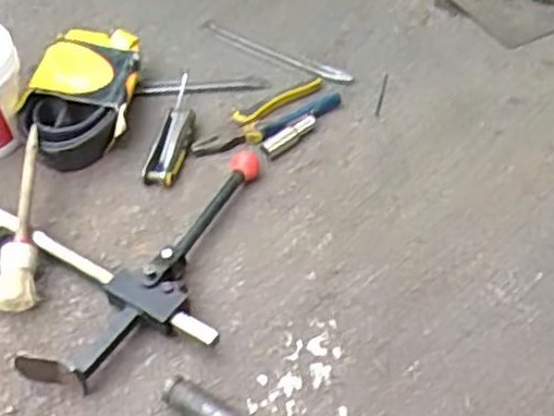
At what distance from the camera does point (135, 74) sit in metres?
0.88

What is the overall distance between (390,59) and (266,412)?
506mm

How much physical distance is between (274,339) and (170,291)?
110mm

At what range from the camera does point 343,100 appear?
90.2cm

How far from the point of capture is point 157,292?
0.69m

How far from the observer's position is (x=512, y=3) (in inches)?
40.62

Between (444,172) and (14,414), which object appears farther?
(444,172)

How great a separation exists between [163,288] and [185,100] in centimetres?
30.5

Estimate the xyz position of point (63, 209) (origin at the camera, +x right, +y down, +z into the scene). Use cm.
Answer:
(-23.6, 0.2, 80.9)

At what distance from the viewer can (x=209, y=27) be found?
1015mm

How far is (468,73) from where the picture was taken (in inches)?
36.87

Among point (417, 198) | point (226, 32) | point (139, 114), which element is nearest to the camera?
point (417, 198)

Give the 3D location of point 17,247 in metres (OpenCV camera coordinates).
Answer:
(-0.259, 0.040, 0.729)

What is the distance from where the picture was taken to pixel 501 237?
768mm

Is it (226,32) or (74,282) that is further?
(226,32)

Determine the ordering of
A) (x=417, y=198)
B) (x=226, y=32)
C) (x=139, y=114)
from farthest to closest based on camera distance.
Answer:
(x=226, y=32)
(x=139, y=114)
(x=417, y=198)

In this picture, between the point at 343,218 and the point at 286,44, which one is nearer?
the point at 343,218

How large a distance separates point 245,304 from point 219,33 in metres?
0.43

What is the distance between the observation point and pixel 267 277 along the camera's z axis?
0.75 metres

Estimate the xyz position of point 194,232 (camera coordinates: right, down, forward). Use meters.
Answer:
(-0.086, 0.025, 0.762)

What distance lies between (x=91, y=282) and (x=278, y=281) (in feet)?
0.61

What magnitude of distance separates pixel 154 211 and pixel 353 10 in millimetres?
434

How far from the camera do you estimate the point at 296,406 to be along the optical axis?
65.4 cm
